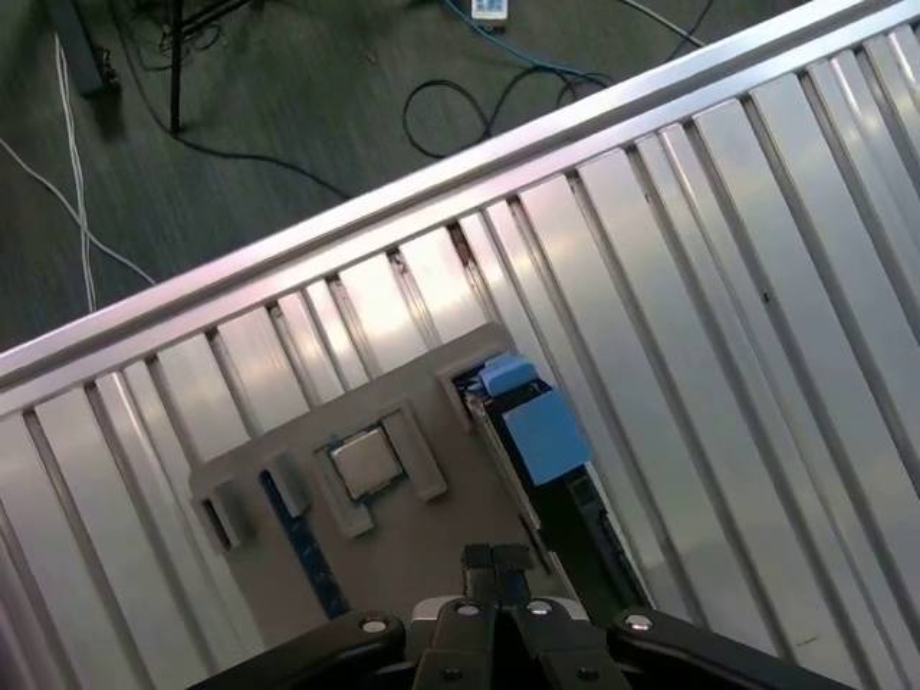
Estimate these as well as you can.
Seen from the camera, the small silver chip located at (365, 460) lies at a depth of 32.4 centimeters.
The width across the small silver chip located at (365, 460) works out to 3.1 centimeters.
